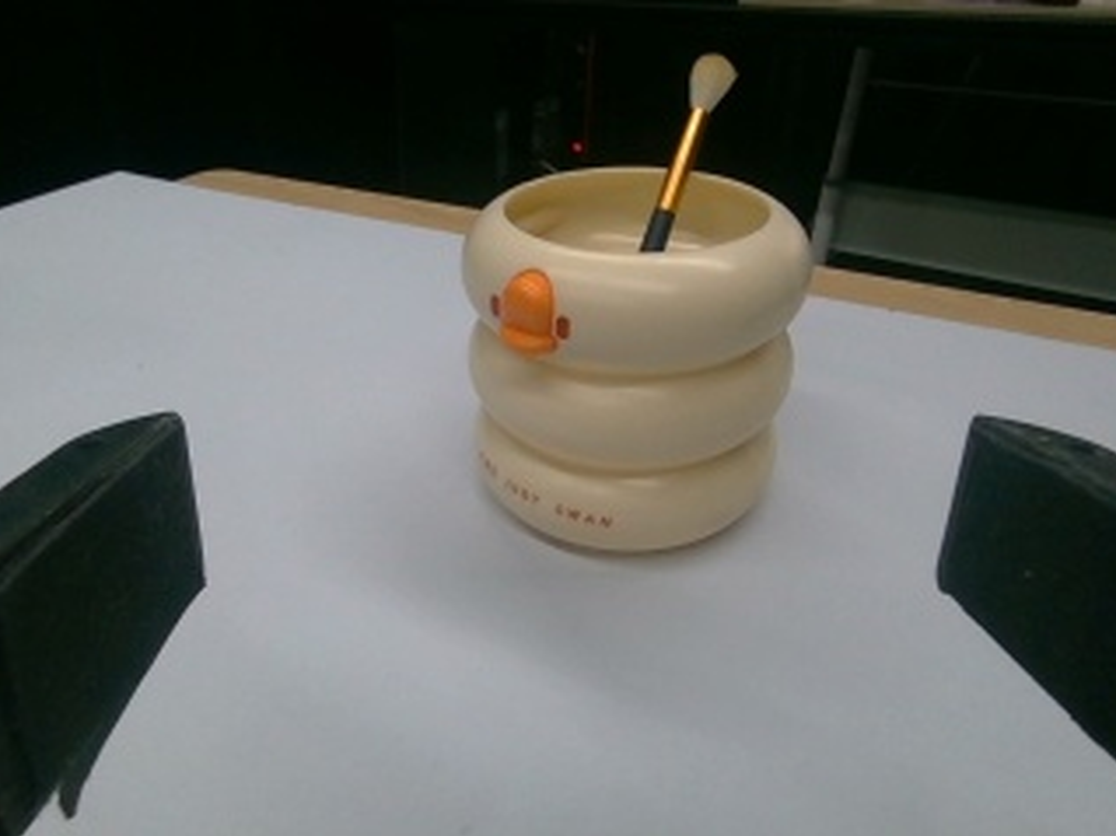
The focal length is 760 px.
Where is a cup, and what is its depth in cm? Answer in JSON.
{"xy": [634, 358], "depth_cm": 19.7}
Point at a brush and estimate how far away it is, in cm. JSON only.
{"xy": [711, 82], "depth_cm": 24.2}
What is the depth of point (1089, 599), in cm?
7.3
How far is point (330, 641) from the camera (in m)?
0.218
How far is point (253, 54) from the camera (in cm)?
146.2
